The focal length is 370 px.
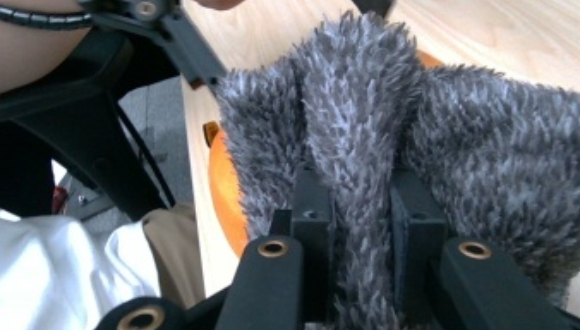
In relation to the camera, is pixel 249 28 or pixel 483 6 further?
pixel 249 28

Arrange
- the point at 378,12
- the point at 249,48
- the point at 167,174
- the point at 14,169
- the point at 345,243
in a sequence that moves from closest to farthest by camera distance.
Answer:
the point at 345,243, the point at 378,12, the point at 249,48, the point at 14,169, the point at 167,174

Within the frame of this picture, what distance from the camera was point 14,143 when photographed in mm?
1162

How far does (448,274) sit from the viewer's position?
62mm

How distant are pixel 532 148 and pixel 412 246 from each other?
0.035 m

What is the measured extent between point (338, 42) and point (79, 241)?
1.188 ft

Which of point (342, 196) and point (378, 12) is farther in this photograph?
point (378, 12)

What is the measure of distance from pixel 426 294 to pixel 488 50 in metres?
0.237

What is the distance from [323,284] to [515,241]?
1.72 inches

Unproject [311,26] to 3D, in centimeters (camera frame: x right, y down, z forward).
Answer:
(2.1, -13.2, 35.4)

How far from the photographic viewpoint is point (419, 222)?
6.7 cm

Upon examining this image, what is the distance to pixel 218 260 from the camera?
0.229 meters

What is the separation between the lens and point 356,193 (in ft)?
0.249

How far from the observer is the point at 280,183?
0.093 meters

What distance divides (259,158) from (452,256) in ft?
0.157

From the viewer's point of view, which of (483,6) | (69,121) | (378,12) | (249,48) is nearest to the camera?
(378,12)

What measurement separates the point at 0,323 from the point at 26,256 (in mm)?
62

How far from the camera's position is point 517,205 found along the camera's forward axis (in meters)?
0.075

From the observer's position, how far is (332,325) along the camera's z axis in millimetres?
77

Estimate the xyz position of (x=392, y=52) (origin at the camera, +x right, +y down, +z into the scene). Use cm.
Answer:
(2.3, -2.5, 8.0)

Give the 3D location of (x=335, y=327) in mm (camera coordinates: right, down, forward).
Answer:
(10, 33, 77)

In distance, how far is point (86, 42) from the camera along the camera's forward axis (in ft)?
1.279
